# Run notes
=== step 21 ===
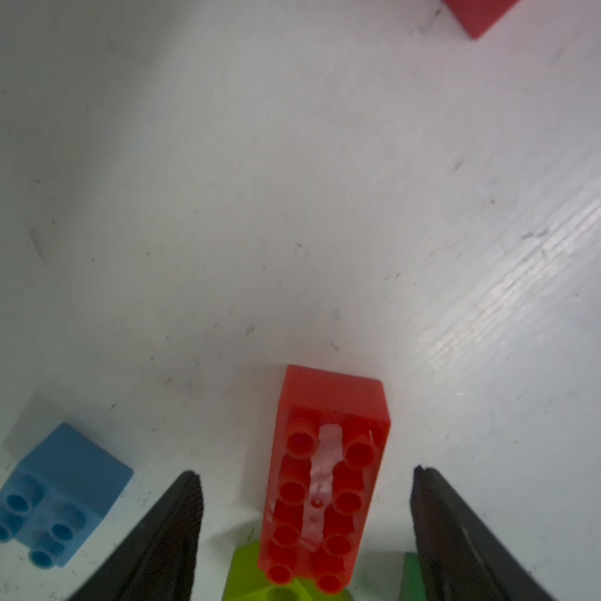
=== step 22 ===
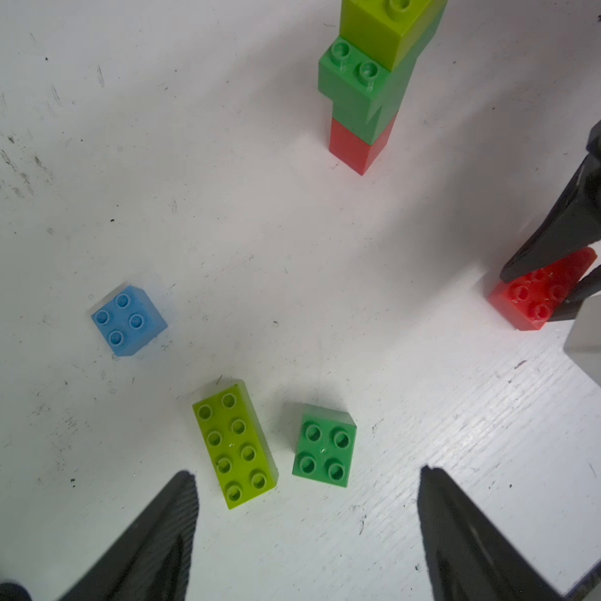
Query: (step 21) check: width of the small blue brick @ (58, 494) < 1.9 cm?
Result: no
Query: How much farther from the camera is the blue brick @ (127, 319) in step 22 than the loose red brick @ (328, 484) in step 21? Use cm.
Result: 12.1
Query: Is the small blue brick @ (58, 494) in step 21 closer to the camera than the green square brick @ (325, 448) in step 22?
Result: yes
